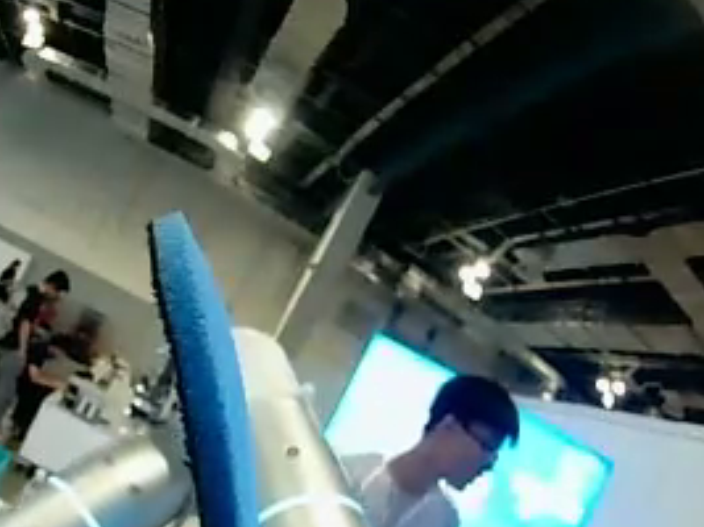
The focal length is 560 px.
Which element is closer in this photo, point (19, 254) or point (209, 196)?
point (19, 254)

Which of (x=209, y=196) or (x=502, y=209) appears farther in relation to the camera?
(x=209, y=196)

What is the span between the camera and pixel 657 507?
8.049ft

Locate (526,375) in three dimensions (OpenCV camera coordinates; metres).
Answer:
(2.662, 1.566, 8.058)

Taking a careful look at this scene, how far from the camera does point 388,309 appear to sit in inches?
314.73

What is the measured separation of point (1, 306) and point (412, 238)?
18.091 feet

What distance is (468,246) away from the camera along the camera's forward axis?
7410 millimetres

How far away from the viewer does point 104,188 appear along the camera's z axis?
7577 millimetres

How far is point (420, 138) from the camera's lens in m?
6.131

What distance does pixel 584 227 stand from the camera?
5915 millimetres

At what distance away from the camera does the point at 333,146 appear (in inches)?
276.25

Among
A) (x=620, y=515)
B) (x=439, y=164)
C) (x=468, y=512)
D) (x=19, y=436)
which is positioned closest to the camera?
(x=468, y=512)

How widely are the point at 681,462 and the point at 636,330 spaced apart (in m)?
4.175

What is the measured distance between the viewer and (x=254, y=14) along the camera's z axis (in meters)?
5.624

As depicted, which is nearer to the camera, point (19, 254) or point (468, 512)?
point (468, 512)

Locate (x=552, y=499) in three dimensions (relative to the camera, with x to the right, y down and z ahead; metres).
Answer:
(0.743, 0.785, 1.770)

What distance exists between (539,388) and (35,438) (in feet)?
22.656

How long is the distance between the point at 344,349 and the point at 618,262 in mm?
3856

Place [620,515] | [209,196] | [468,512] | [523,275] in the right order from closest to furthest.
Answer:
[468,512]
[620,515]
[523,275]
[209,196]

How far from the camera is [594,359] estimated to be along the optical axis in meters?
7.510

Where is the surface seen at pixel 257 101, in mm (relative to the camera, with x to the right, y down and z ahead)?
(-1105, -2073, 6778)

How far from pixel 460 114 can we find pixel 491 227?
1.814 meters

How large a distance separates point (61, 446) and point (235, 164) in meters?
5.304
